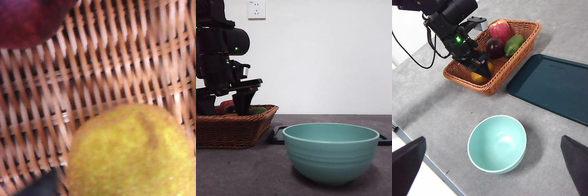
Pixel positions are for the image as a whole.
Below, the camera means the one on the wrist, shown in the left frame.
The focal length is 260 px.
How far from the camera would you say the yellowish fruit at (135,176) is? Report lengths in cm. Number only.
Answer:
9.6
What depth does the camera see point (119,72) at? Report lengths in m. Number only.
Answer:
0.137
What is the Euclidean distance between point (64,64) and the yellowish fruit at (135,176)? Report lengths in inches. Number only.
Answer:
2.7
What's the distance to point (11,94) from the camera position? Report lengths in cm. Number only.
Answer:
13.8
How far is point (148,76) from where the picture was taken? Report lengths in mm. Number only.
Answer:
137
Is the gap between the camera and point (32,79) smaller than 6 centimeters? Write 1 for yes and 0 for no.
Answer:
0
